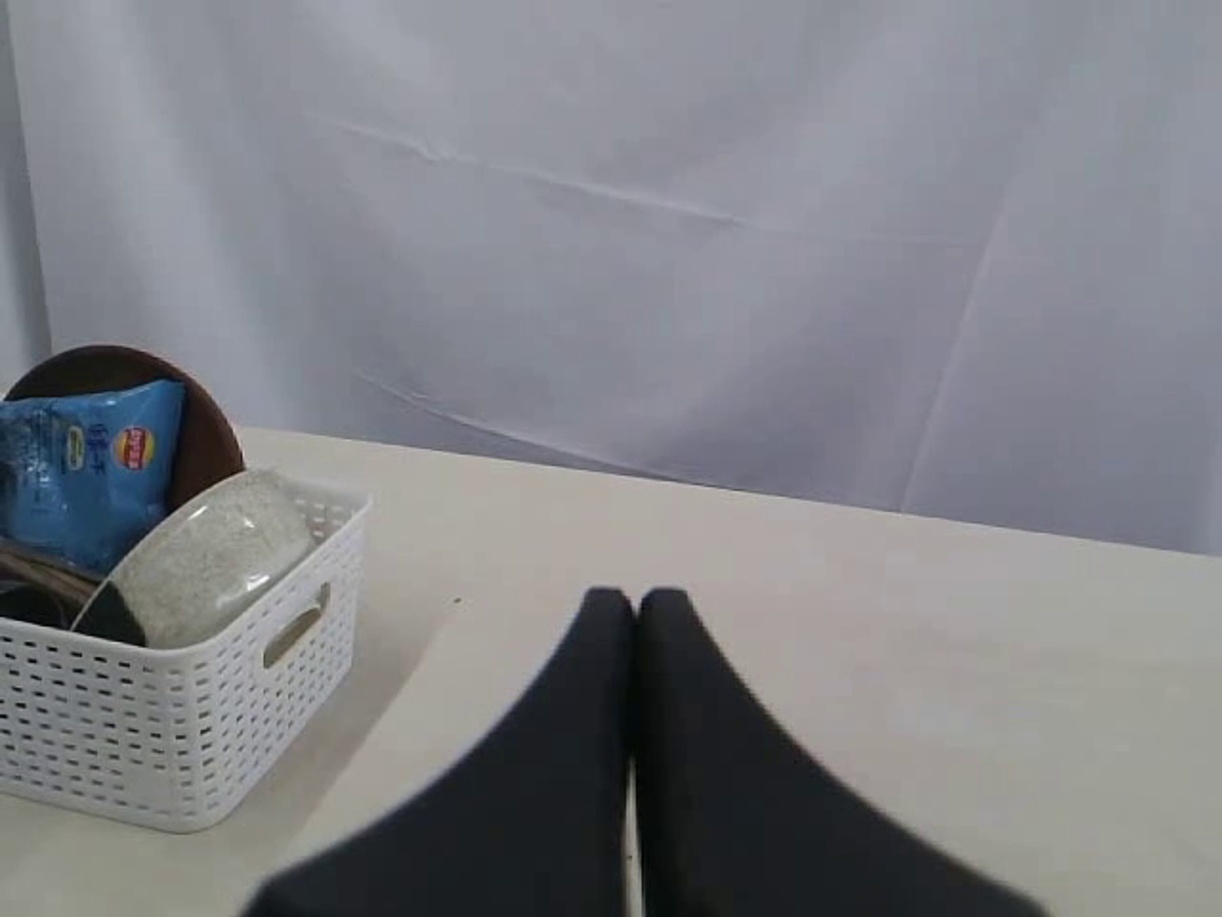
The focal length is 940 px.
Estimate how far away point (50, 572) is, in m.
0.403
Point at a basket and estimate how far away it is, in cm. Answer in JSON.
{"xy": [128, 734], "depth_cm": 34.6}
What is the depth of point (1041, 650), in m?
0.514
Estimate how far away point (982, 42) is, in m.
0.714
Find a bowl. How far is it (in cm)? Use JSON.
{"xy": [226, 545], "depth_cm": 37.8}
